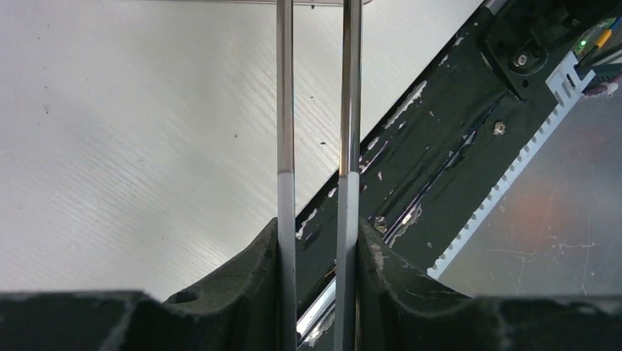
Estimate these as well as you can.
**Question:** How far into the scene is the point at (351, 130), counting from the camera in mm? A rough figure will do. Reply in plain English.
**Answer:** It's about 118 mm away.

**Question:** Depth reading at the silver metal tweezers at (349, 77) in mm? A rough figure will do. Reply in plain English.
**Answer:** Close to 120 mm.

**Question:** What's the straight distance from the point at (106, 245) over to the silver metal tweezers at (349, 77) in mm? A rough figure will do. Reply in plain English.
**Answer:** Roughly 182 mm.

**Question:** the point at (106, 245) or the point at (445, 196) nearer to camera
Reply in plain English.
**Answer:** That would be the point at (106, 245).

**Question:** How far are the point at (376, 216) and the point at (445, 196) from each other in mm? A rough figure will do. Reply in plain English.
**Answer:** roughly 63 mm

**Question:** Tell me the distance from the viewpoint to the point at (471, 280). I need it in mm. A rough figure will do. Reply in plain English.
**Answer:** 316 mm or so.

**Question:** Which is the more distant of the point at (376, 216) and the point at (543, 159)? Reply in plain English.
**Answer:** The more distant is the point at (543, 159).

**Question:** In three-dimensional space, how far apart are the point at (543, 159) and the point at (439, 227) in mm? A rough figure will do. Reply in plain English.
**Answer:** I get 122 mm.

